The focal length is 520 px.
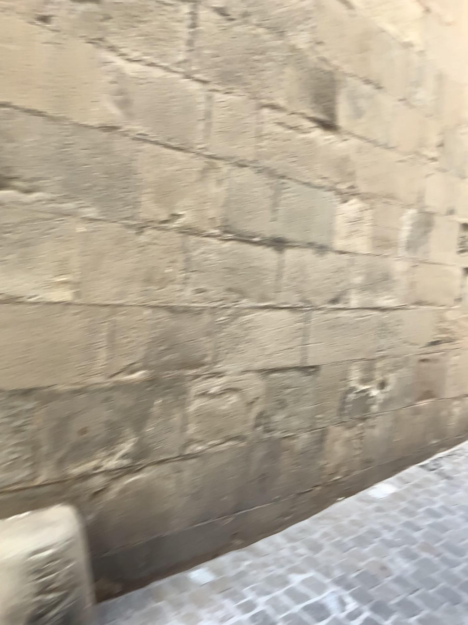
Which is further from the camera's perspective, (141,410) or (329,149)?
(329,149)

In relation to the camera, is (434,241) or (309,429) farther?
(434,241)

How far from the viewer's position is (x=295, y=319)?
8.32 feet

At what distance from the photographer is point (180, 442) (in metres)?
2.19

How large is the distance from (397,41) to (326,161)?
2.96 ft

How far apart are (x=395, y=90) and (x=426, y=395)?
6.57 ft

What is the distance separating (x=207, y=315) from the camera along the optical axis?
2.19 m

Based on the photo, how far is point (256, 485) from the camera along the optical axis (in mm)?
2500

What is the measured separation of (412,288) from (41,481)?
2435mm

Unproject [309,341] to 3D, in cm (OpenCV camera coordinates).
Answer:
(38, 16, 263)

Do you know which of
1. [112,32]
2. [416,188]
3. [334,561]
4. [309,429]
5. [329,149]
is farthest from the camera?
[416,188]

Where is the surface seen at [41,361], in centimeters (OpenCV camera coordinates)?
(-66, 17, 178)

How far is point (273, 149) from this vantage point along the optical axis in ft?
7.54

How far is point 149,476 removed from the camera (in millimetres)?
2109

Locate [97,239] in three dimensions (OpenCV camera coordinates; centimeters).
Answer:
(-49, -25, 185)

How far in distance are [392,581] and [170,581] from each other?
966 mm

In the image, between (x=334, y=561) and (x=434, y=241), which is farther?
(x=434, y=241)

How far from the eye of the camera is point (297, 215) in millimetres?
2457

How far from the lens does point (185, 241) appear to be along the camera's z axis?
2076mm

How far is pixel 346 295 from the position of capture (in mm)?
2799

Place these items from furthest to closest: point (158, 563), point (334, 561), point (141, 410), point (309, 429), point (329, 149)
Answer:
point (309, 429)
point (329, 149)
point (334, 561)
point (158, 563)
point (141, 410)

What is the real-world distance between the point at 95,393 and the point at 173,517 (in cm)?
69

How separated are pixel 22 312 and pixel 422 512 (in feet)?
7.51
